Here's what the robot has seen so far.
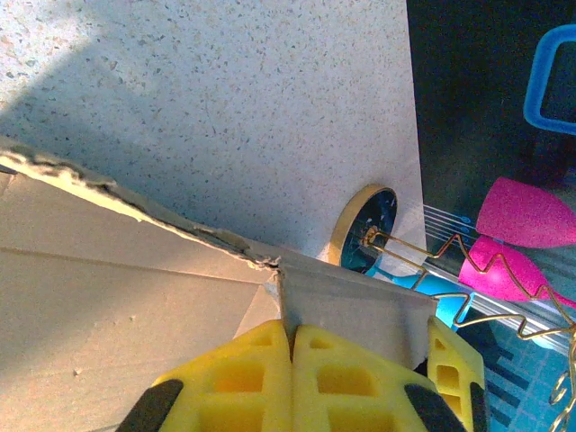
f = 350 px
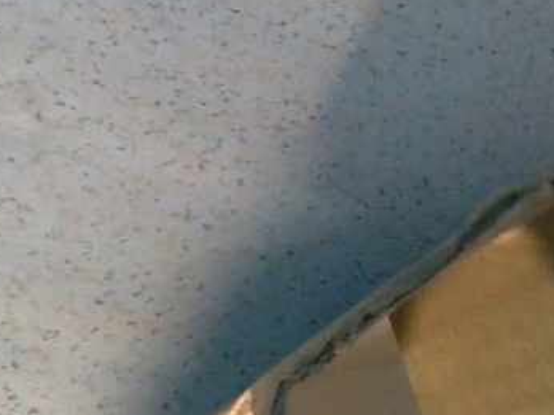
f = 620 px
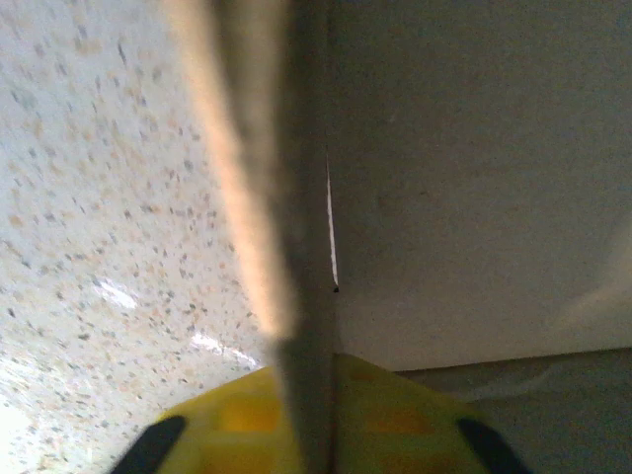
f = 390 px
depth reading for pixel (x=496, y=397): 6.3 in.
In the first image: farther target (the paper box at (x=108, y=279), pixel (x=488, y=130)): Pixel (x=488, y=130).
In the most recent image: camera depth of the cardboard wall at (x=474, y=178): 5.4 in.
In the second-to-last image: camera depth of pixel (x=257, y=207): 11.2 in.
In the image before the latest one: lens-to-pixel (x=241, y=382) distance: 10.6 in.
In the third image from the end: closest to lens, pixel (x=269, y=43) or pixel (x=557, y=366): Pixel (x=269, y=43).
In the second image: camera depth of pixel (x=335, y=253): 11.6 in.
